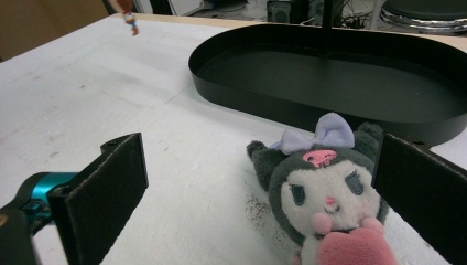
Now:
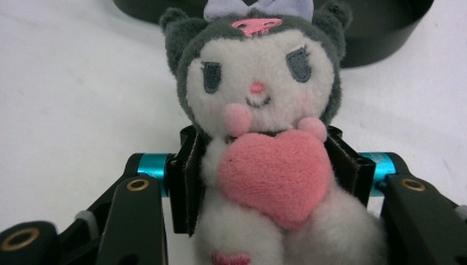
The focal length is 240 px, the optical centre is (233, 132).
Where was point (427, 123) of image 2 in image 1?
out of view
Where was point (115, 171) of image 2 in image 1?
[189, 227]
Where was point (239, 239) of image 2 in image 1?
out of view
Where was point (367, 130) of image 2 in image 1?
hidden
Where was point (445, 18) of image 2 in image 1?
out of view
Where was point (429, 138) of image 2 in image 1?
out of view
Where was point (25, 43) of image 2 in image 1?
[132, 119]
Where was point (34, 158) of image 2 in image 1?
hidden
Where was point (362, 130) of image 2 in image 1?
hidden
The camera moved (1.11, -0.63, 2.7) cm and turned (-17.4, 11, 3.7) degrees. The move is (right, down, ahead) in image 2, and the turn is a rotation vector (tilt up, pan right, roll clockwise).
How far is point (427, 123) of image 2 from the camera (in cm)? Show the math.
In image 1: out of view, so can't triangulate
Estimated depth ~ 15.5 cm
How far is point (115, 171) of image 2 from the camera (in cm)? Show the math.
In image 1: (189, 227)
Lens distortion: small
With the camera's turn undone = (189, 227) rotated by (17.4, -11, -3.7) degrees = (148, 156)
Shift in x = 148 - 115 = 33 px
Pixels from centre = 148 - 233 = -85 px
Depth = (focal length * move right - pixels from centre * move ahead) / shift = (240 * 1.11 - (-85) * 2.7) / 33 = (266.4 - (-229.5)) / 33 = 495.9 / 33 = 15.0 cm
